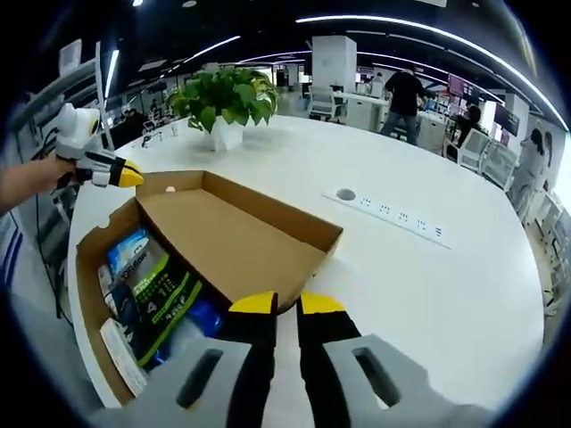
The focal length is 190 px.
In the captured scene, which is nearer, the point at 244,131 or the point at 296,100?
the point at 244,131

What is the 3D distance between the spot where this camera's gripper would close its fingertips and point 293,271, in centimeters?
6.7

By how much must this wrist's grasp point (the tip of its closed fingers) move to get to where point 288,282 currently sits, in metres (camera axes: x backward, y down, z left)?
(-0.045, 0.014, 0.009)

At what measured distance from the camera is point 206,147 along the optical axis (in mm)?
651

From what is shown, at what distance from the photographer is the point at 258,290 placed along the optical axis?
0.150 meters

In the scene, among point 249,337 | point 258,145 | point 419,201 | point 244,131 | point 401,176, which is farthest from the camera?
point 244,131

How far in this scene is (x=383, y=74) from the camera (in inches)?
167.74

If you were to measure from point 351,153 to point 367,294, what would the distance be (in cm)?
46.0

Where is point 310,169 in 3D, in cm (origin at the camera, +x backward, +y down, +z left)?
(-46.6, -10.3, -6.3)

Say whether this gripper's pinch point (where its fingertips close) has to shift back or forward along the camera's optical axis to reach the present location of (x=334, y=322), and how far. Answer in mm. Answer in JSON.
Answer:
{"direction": "back", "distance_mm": 54}

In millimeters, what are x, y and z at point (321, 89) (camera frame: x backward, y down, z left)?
(-2667, -2044, -601)

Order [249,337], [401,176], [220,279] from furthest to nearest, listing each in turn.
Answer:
[401,176]
[220,279]
[249,337]

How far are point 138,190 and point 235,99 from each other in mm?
381

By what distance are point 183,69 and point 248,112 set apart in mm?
6899

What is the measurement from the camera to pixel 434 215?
0.318 m

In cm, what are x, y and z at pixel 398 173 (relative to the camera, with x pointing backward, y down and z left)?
(-45.6, -10.5, -31.7)

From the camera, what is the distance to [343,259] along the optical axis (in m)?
0.257

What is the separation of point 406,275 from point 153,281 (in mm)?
334

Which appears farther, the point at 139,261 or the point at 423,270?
the point at 423,270

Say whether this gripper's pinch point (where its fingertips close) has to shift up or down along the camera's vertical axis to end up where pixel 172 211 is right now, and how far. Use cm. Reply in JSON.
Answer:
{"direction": "up", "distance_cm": 5.3}

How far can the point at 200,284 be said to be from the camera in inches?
5.94

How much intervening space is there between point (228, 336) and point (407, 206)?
0.404 m

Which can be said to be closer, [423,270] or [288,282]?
[288,282]

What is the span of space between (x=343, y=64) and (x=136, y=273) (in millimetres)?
5707

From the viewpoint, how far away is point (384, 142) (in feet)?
2.184

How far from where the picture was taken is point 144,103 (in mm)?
4114

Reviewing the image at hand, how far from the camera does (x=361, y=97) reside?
244.6 cm
